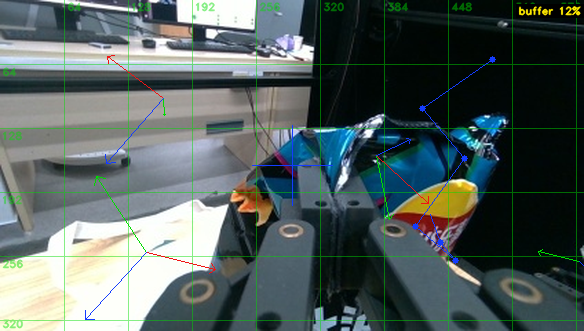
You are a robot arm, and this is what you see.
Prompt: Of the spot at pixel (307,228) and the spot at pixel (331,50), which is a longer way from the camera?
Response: The spot at pixel (331,50) is further.

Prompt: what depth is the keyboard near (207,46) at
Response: I'd estimate 1.5 m.

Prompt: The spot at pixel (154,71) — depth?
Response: That's 1.2 m.

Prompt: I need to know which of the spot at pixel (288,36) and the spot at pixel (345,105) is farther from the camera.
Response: It would be the spot at pixel (288,36).

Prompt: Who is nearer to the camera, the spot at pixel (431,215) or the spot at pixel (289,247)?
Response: The spot at pixel (289,247) is nearer.

